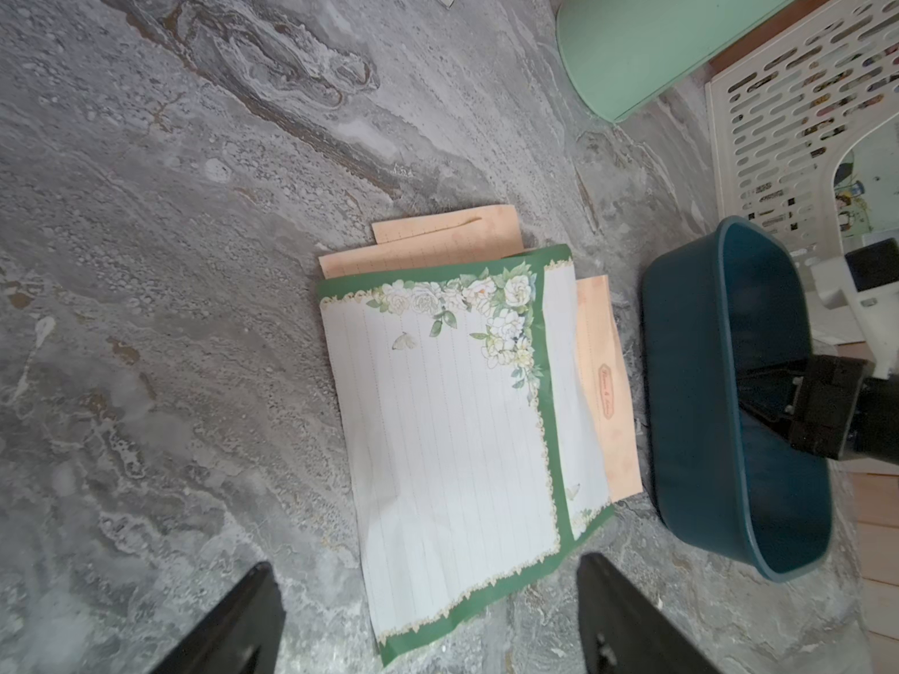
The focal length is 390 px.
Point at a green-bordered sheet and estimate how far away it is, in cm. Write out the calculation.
Pixel: (479, 482)
Endpoints: (443, 267), (497, 599)
Size in pixels = sqrt((497 - 443)^2 + (599 - 267)^2) = 336 px
Physical size ≈ 16.7 cm
Distance = focal length * physical size / size in pixels = 390 * 16.7 / 336 = 19.4 cm
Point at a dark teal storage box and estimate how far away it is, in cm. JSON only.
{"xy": [744, 492], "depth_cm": 24.4}
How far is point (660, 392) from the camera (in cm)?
29.9
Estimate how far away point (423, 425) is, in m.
0.19
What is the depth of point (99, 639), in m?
0.13
